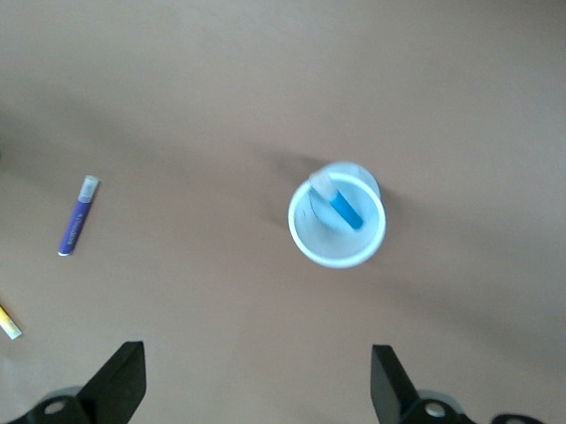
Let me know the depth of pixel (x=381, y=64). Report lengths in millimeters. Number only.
398
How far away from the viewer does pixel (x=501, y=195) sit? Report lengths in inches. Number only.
16.0
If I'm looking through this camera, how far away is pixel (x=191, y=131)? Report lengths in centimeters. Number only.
46.5
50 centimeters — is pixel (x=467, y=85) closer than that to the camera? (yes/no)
yes
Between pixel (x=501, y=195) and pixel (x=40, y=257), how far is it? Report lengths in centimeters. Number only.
62.3
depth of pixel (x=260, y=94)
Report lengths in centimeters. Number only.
43.5
